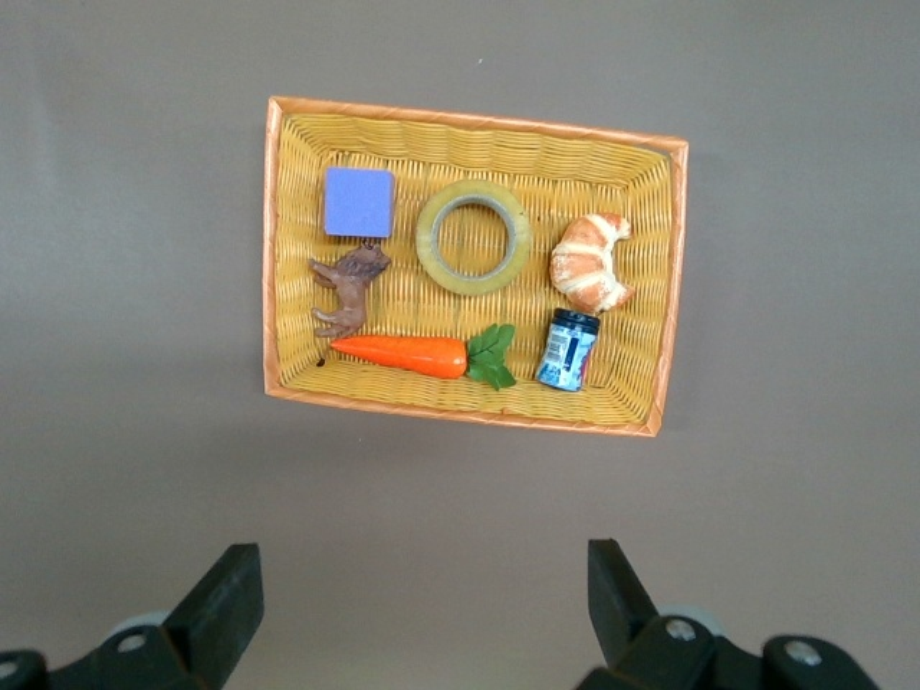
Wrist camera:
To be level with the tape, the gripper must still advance 39.4 centimetres.
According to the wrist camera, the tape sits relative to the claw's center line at 12.1 centimetres up.
